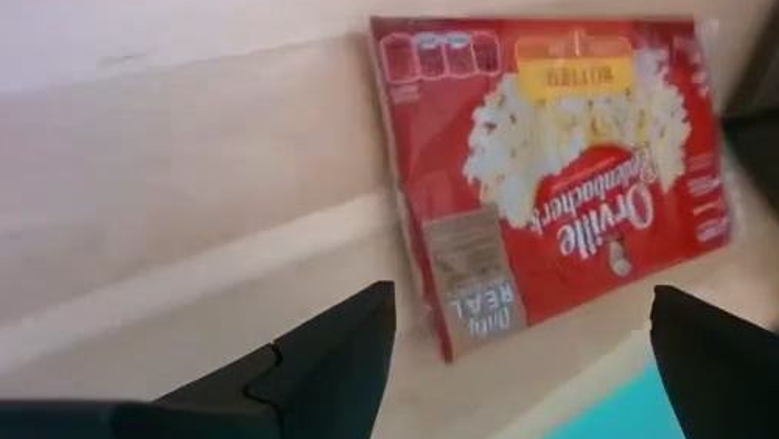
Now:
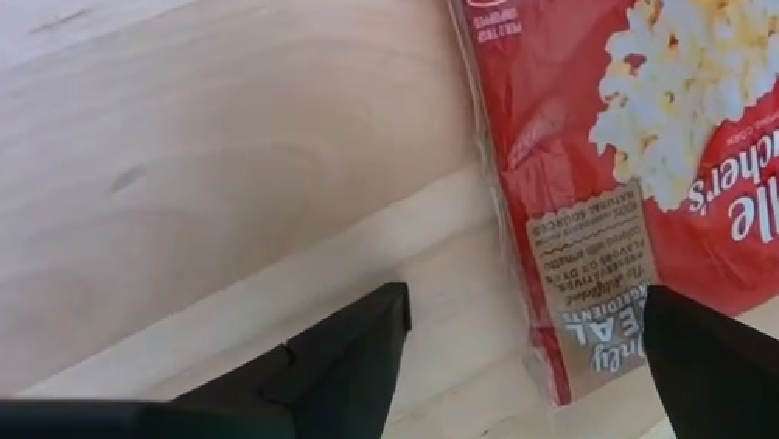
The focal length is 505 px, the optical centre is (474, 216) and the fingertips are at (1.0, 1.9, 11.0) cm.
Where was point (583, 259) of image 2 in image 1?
[460, 252]
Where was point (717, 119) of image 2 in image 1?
[544, 171]
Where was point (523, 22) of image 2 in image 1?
[421, 95]
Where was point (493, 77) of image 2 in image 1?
[401, 125]
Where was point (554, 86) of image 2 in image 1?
[439, 136]
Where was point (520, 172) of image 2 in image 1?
[417, 189]
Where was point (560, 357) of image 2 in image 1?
[444, 324]
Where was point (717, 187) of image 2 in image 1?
[549, 216]
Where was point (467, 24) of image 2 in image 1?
[386, 92]
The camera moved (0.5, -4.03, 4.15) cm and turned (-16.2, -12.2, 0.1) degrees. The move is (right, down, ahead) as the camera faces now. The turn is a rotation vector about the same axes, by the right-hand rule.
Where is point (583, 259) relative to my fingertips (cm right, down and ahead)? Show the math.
Same point in image 1: (460, 252)
Lens distortion: small
Corrected for the turn = (460, 252) rotated by (16.2, 12.2, -0.1) degrees = (570, 106)
Shift in y = 106 - 259 = -153 px
Pixels from centre = 106 - 216 = -110 px
Depth = (focal length * move down - pixels from centre * move ahead) / shift = (505 * (-4.03) - (-110) * 4.15) / (-153) = (-2035.15 - (-456.5)) / (-153) = -1578.65 / (-153) = 10.3 cm
Right of the camera = (x - centre x) * depth / focal length = (583 - 474) * 10.3 / 505 = 2.2 cm
Down from the camera = (y - centre y) * depth / focal length = (259 - 216) * 10.3 / 505 = 0.9 cm
From the fingertips = (right, down, depth) - fingertips = (2.2, 0.9, 10.3) - (1.0, 1.9, 11.0) = (1.2, -1.0, -0.7) cm
Is that point where the fingertips would close? maybe
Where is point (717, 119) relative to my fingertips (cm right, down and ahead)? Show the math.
Same point in image 1: (544, 171)
Lens distortion: small
Corrected for the turn = (544, 171) rotated by (16.2, 12.2, -0.1) degrees = (669, 11)
Shift in y = 11 - 119 = -108 px
Pixels from centre = 11 - 216 = -205 px
Depth = (focal length * move down - pixels from centre * move ahead) / shift = (505 * (-4.03) - (-205) * 4.15) / (-108) = (-2035.15 - (-850.75)) / (-108) = -1184.4 / (-108) = 11.0 cm
Right of the camera = (x - centre x) * depth / focal length = (717 - 474) * 11.0 / 505 = 5.3 cm
Down from the camera = (y - centre y) * depth / focal length = (119 - 216) * 11.0 / 505 = -2.1 cm
From the fingertips = (right, down, depth) - fingertips = (5.3, -2.1, 11.0) - (1.0, 1.9, 11.0) = (4.3, -4.0, 0.0) cm
Is that point where the fingertips would close? no
